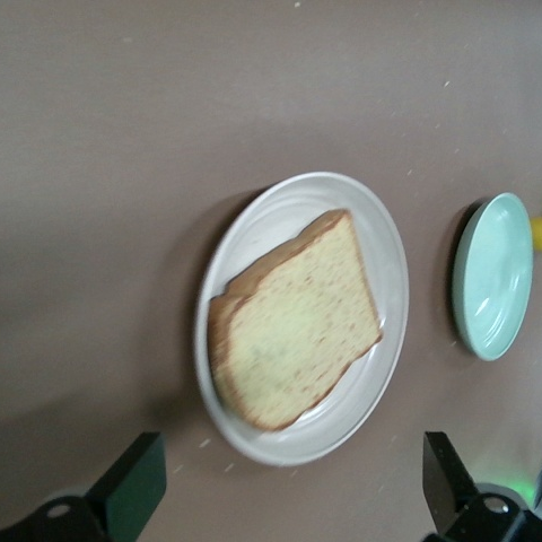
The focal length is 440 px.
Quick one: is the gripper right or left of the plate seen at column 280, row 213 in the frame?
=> Right.
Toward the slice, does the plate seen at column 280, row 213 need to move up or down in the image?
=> Down.
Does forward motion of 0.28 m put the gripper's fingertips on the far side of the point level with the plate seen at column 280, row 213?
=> Yes.
